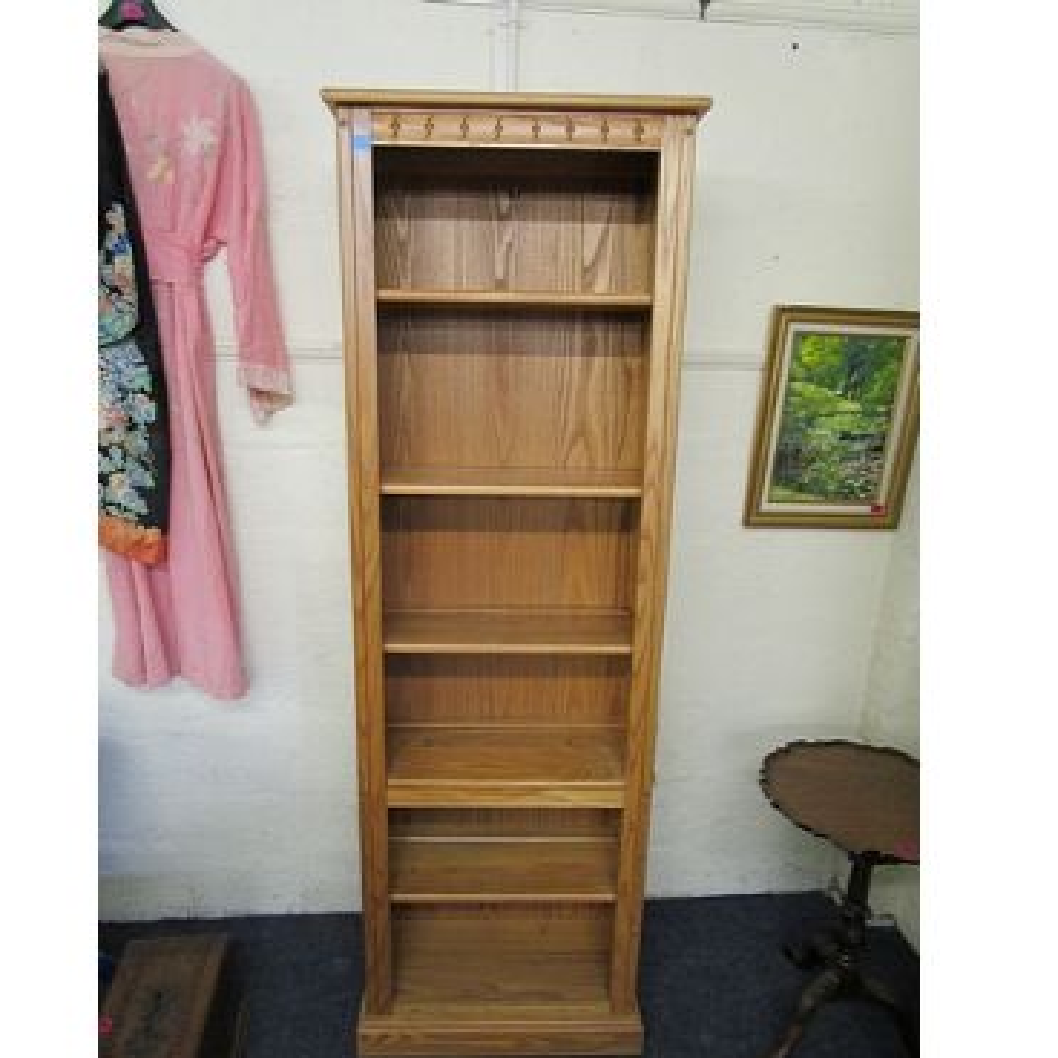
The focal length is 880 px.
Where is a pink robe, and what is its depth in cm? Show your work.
Pixel: (179, 242)
Opposite edges: (191, 41), (196, 685)
Size in pixels = sqrt((196 - 191)^2 + (685 - 41)^2) = 644 px
Actual size ≈ 131.6 cm
Distance from the camera = focal length * actual size / size in pixels = 880 * 131.6 / 644 = 179.8 cm
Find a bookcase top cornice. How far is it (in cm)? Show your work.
Pixel: (518, 102)
Opposite edges: (323, 96), (708, 104)
Size in pixels = sqrt((708 - 323)^2 + (104 - 96)^2) = 385 px
Actual size ≈ 63.9 cm
Distance from the camera = focal length * actual size / size in pixels = 880 * 63.9 / 385 = 146.1 cm
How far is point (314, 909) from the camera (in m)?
2.293
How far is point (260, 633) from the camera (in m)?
2.076
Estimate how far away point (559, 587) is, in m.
1.927
